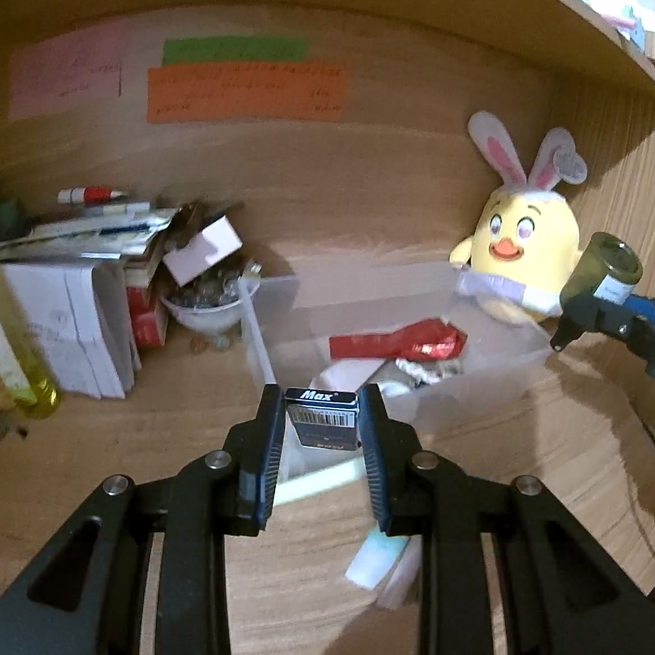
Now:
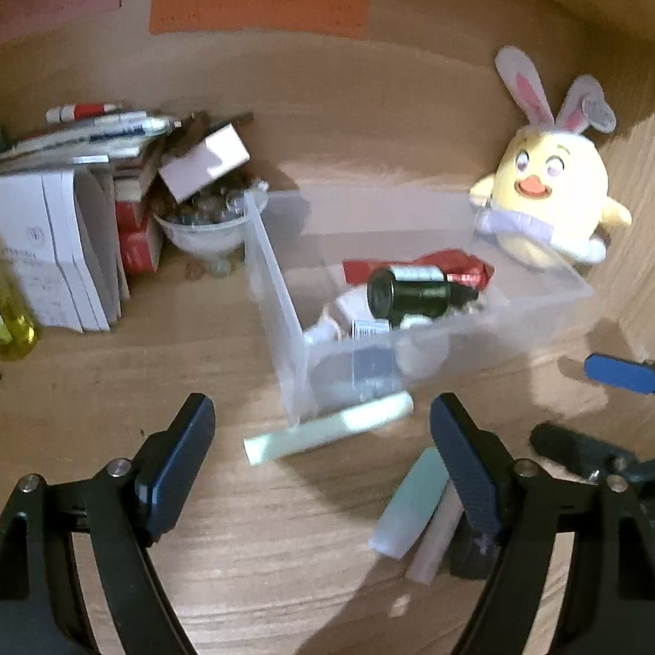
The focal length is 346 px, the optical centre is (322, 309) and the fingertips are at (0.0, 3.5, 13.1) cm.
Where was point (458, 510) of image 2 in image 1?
[421, 550]
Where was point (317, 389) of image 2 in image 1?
[301, 451]
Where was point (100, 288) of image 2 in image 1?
[116, 363]
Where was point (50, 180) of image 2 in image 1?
[70, 274]
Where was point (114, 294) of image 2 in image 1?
[128, 366]
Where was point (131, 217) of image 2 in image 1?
[140, 300]
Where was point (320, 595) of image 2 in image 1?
[305, 618]
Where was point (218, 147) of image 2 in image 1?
[214, 237]
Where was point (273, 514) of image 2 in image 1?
[267, 552]
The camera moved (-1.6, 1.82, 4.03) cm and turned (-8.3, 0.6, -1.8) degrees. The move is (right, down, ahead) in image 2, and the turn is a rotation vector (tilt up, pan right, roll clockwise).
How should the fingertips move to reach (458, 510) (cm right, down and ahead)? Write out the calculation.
Same point in image 1: (421, 550)
Lens distortion: too large to triangulate
Estimated depth ≈ 15.7 cm
Right of the camera ≈ 7.5 cm
Down from the camera ≈ 11.2 cm
Offset = (right, down, depth) − fingertips = (7.5, 11.2, 15.7) − (0.0, 3.5, 13.1) = (7.5, 7.7, 2.6) cm
Would the fingertips close on that exact spot? no
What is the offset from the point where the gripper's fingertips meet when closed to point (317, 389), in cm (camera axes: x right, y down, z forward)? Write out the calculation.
Same point in image 1: (301, 451)
Lens distortion: too large to triangulate
Estimated depth ≈ 17.6 cm
Right of the camera = (x − centre x) × depth / focal length = (317 − 322) × 17.6 / 346 = -0.3 cm
Down from the camera = (y − centre y) × depth / focal length = (389 − 309) × 17.6 / 346 = 4.1 cm
Offset = (right, down, depth) − fingertips = (-0.3, 4.1, 17.6) − (0.0, 3.5, 13.1) = (-0.3, 0.6, 4.5) cm
Would the fingertips close on that exact spot? no
